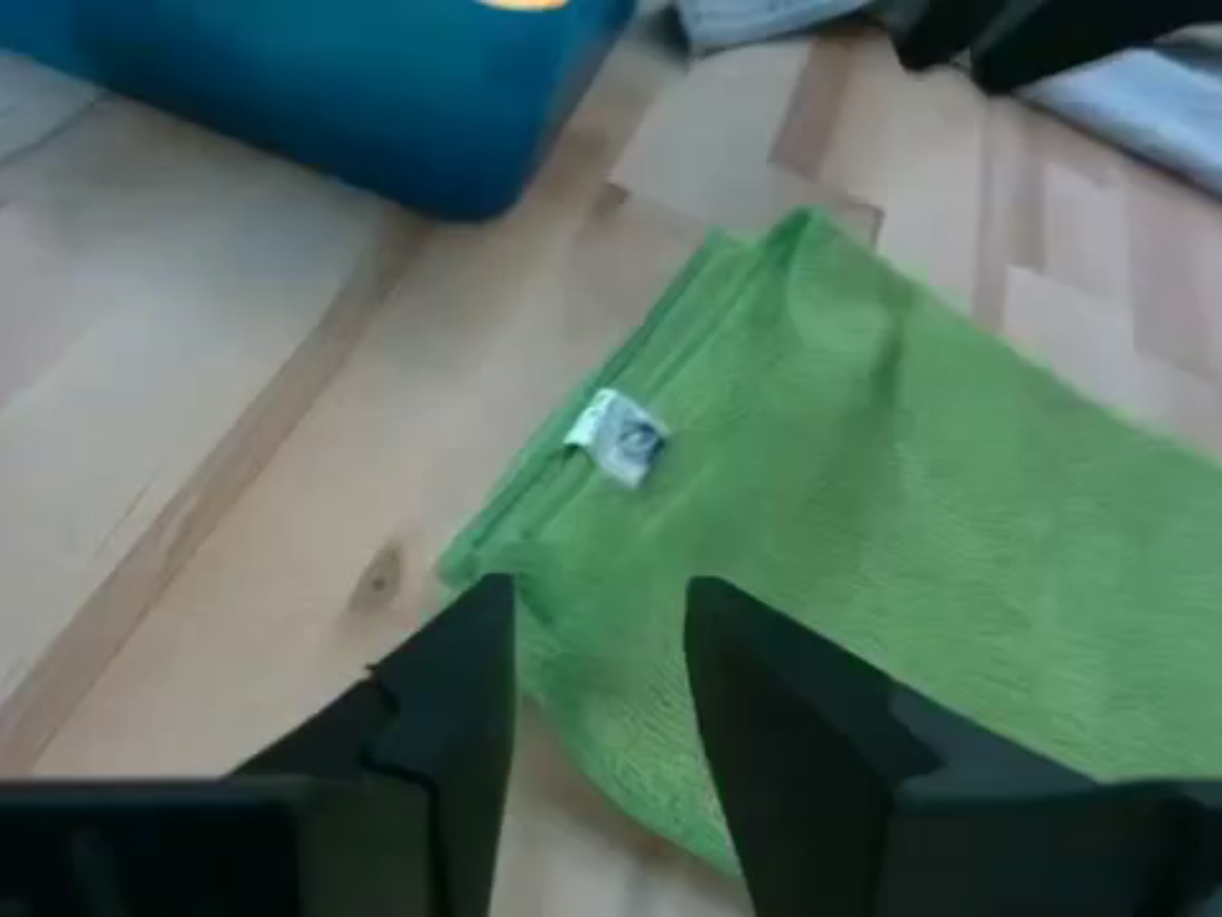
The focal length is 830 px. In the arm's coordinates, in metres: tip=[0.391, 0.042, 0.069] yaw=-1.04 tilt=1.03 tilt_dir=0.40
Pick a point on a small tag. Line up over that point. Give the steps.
Small tag: pixel (619, 434)
Going straight down, the gripper lands at: (518, 760)
Error right in the image ≈ 0.020 m
Error up in the image ≈ 0.071 m
Image right, in the arm's axes = (cos(yaw), sin(yaw)) = (cos(-1.04), sin(-1.04)) = (0.506, -0.862)
Image up, in the arm's axes = (-sin(yaw), cos(yaw)) = (0.862, 0.506)
Move = error right × image right + error up × image up = 0.020 × (0.506, -0.862) + 0.071 × (0.862, 0.506) = (0.071, 0.019) m
Goal = tip + move = (0.391, 0.042) + (0.071, 0.019) = (0.462, 0.061) m
Distance to move = √(0.071² + 0.019²) = 0.073 m
Lined up to begin with (within 0.02 m)? 0.073 ≥ 0.02, so no
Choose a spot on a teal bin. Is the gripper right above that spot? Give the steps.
Teal bin: pixel (411, 92)
Going straight down, the gripper lands at: (518, 760)
Error right in the image ≈ -0.037 m
Error up in the image ≈ 0.150 m
Image right, in the arm's axes = (cos(yaw), sin(yaw)) = (cos(-1.04), sin(-1.04)) = (0.506, -0.862)
Image up, in the arm's axes = (-sin(yaw), cos(yaw)) = (0.862, 0.506)
Move = error right × image right + error up × image up = -0.037 × (0.506, -0.862) + 0.150 × (0.862, 0.506) = (0.111, 0.108) m
Goal = tip + move = (0.391, 0.042) + (0.111, 0.108) = (0.502, 0.150) m
Distance to move = √(0.111² + 0.108²) = 0.155 m
Lined up (within 0.02 m)? 0.155 ≥ 0.02, so no
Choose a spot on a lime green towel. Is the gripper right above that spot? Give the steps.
Lime green towel: pixel (1062, 571)
Going straight down, the gripper lands at: (518, 760)
Error right in the image ≈ 0.135 m
Error up in the image ≈ 0.053 m
Image right, in the arm's axes = (cos(yaw), sin(yaw)) = (cos(-1.04), sin(-1.04)) = (0.506, -0.862)
Image up, in the arm's axes = (-sin(yaw), cos(yaw)) = (0.862, 0.506)
Move = error right × image right + error up × image up = 0.135 × (0.506, -0.862) + 0.053 × (0.862, 0.506) = (0.114, -0.090) m
Goal = tip + move = (0.391, 0.042) + (0.114, -0.090) = (0.505, -0.048) m
Distance to move = √(0.114² + (-0.090)²) = 0.145 m
Lined up (within 0.02 m)? 0.145 ≥ 0.02, so no
